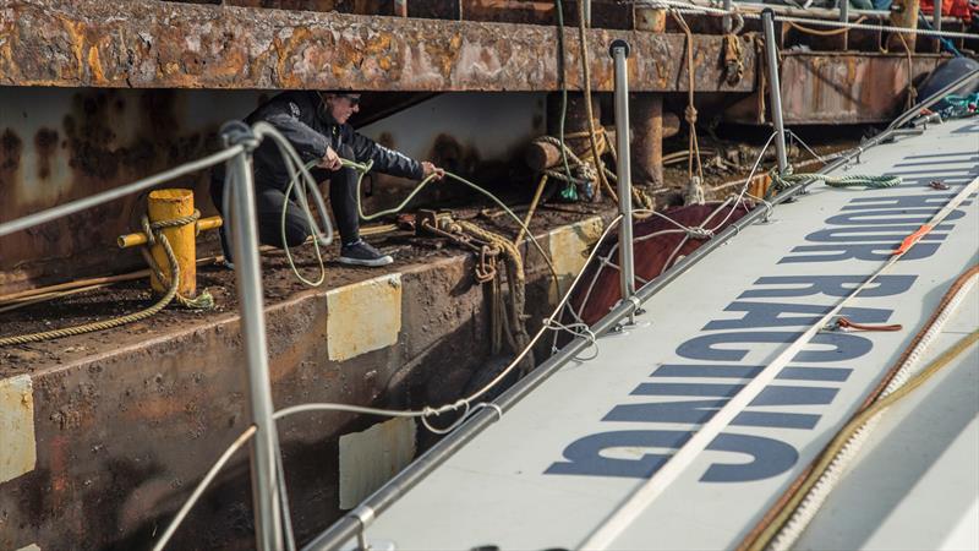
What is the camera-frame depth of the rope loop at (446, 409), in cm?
311.7
